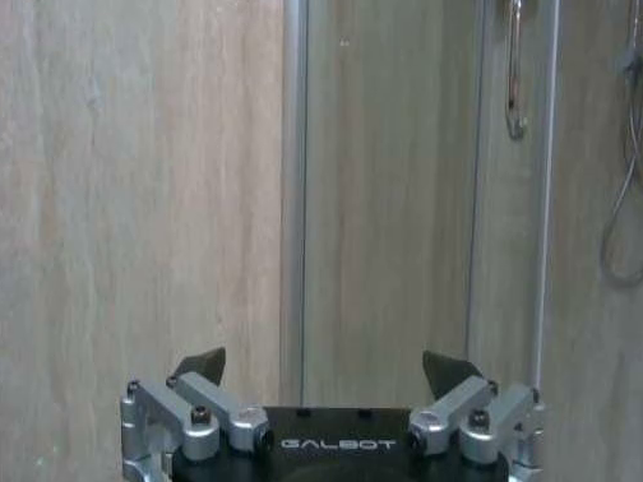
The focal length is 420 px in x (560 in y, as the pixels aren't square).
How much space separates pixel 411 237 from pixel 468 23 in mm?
238

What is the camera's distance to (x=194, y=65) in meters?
0.67

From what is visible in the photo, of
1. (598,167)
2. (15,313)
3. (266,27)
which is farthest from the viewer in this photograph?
(598,167)

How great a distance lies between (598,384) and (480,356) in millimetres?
825

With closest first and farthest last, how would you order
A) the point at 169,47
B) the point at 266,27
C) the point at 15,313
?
the point at 15,313, the point at 169,47, the point at 266,27

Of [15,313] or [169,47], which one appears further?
[169,47]

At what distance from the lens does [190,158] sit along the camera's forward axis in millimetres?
686

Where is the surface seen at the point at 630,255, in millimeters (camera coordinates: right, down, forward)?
(806, 28, 1121)

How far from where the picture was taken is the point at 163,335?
685 mm

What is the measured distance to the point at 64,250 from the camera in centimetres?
57.6

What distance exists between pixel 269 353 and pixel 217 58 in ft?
1.41

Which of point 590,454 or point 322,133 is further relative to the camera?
point 590,454

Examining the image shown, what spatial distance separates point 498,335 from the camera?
0.57 metres

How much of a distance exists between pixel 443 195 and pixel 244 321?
40.3 cm

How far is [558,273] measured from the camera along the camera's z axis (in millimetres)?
1233

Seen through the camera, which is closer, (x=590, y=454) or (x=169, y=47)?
(x=169, y=47)

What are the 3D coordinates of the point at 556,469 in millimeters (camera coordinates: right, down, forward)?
(685, 501, 1256)

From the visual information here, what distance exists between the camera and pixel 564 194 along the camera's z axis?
1.22 metres

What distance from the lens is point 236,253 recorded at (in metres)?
0.76

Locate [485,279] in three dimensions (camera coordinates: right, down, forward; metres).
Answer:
(0.219, 0.039, 0.570)

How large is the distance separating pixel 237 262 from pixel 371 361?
27.4cm

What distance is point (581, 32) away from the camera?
1179 mm

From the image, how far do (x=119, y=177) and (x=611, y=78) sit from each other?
48.22 inches
